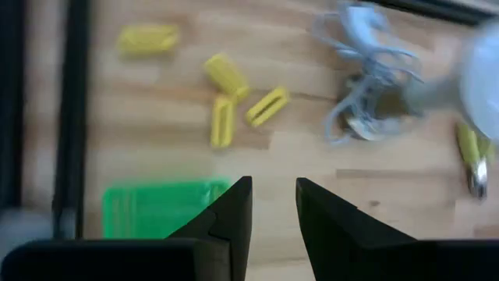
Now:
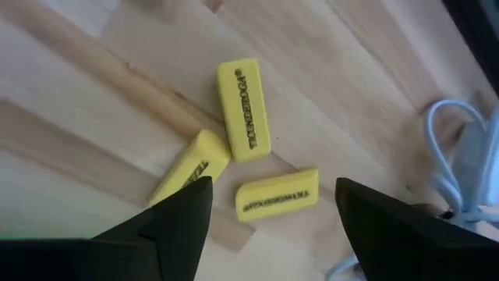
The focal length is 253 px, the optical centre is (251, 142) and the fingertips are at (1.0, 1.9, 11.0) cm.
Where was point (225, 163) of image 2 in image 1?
[231, 103]
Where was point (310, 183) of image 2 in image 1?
[277, 91]
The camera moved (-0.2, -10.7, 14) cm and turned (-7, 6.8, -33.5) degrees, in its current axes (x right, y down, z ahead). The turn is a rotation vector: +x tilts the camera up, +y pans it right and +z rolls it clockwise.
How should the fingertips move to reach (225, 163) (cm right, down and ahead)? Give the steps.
In image 1: (231, 103)
Lens distortion: small
Corrected for the turn = (231, 103) rotated by (7, -6.8, 33.5) degrees = (236, 58)
Parallax in y = 58 − 163 = -105 px
Pixels from centre = 58 − 142 = -84 px
Depth = (focal length × move down − pixels from centre × move ahead) / parallax = (253 × (-10.7) − (-84) × 14) / (-105) = (-2707.1 − (-1176)) / (-105) = -1531.1 / (-105) = 14.6 cm
Right of the camera = (x − centre x) × depth / focal length = (225 − 251) × 14.6 / 253 = -1.5 cm
Down from the camera = (y − centre y) × depth / focal length = (163 − 142) × 14.6 / 253 = 1.2 cm
From the fingertips = (right, down, depth) − fingertips = (-1.5, 1.2, 14.6) − (1.0, 1.9, 11.0) = (-2.5, -0.7, 3.6) cm
Would the fingertips close on that exact spot? no
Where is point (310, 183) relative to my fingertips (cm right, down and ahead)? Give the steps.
In image 1: (277, 91)
Lens distortion: small
Corrected for the turn = (277, 91) rotated by (7, -6.8, 33.5) degrees = (282, 75)
Parallax in y = 75 − 183 = -108 px
Pixels from centre = 75 − 142 = -67 px
Depth = (focal length × move down − pixels from centre × move ahead) / parallax = (253 × (-10.7) − (-67) × 14) / (-108) = (-2707.1 − (-938)) / (-108) = -1769.1 / (-108) = 16.4 cm
Right of the camera = (x − centre x) × depth / focal length = (310 − 251) × 16.4 / 253 = 3.8 cm
Down from the camera = (y − centre y) × depth / focal length = (183 − 142) × 16.4 / 253 = 2.7 cm
From the fingertips = (right, down, depth) − fingertips = (3.8, 2.7, 16.4) − (1.0, 1.9, 11.0) = (2.8, 0.8, 5.4) cm
Would the fingertips close on that exact spot? no
